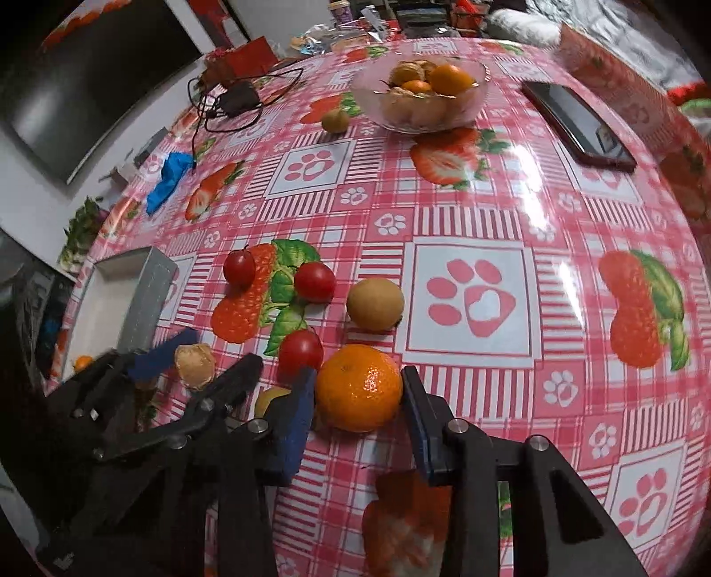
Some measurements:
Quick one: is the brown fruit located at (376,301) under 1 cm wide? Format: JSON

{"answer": false}

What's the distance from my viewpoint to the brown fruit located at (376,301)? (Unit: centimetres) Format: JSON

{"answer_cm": 12.1}

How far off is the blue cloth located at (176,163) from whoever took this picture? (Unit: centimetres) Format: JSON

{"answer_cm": 29.4}

